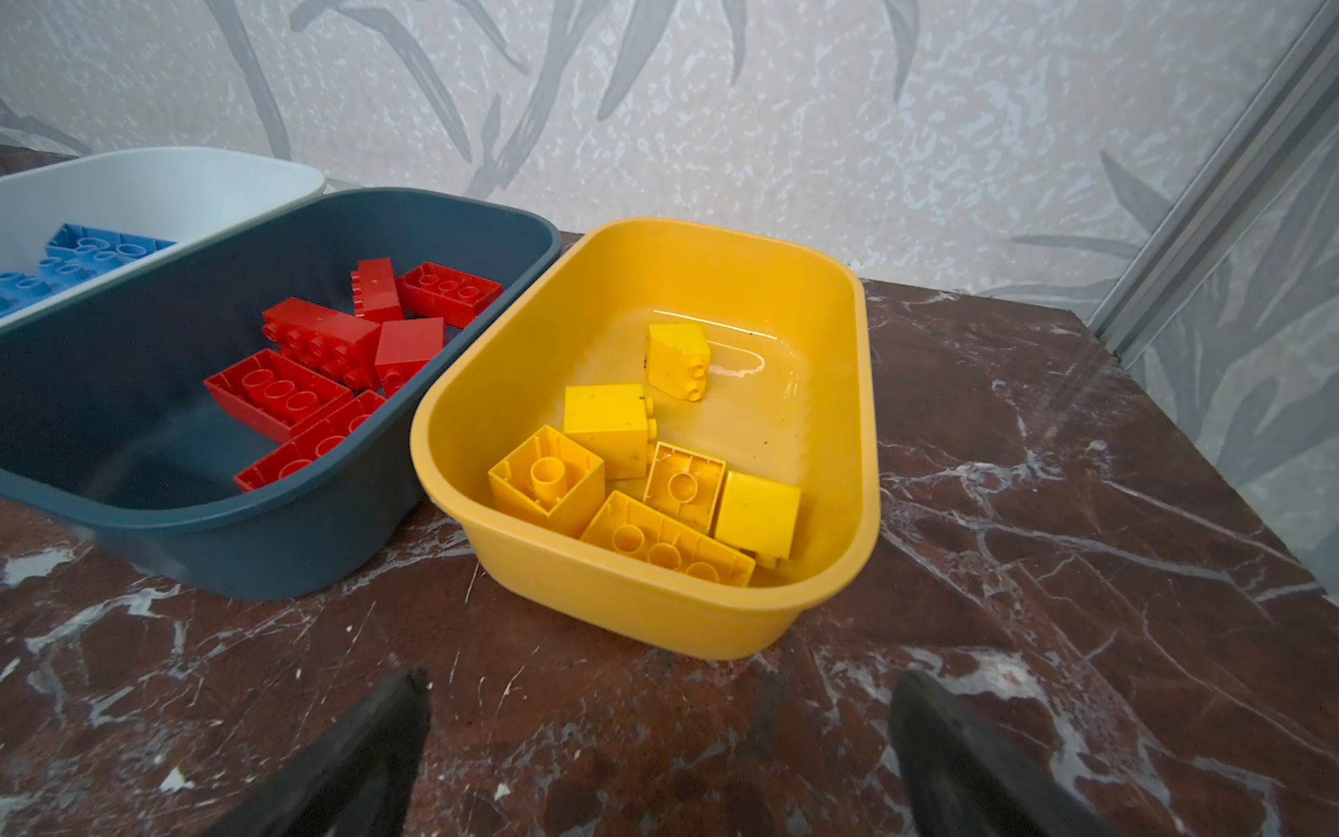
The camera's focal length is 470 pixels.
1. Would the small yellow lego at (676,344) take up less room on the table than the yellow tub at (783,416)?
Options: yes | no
yes
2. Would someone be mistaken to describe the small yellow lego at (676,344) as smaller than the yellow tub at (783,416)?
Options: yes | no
no
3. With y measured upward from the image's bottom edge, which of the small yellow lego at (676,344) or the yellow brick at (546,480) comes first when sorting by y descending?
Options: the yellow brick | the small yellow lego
the small yellow lego
